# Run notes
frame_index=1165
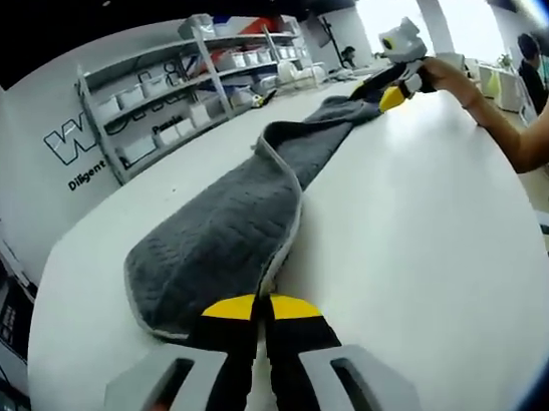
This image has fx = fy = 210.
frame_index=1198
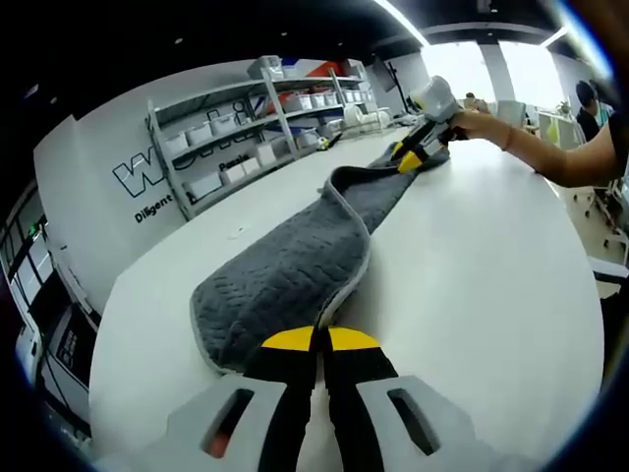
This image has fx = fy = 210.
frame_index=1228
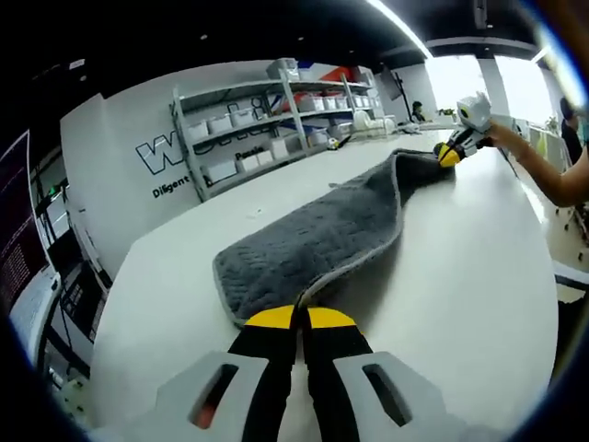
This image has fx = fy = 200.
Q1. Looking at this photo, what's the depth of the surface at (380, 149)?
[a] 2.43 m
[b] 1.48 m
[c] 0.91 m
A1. [c]

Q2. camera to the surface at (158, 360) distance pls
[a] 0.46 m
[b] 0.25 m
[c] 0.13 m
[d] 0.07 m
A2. [c]

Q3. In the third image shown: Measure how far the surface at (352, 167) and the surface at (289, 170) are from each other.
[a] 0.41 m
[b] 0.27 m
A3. [a]

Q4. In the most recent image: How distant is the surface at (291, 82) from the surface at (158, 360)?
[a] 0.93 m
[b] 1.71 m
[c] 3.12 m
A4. [c]

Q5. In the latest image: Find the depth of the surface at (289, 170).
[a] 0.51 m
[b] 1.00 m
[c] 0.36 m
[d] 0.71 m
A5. [b]

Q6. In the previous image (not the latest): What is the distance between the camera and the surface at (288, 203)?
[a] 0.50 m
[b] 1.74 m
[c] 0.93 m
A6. [a]

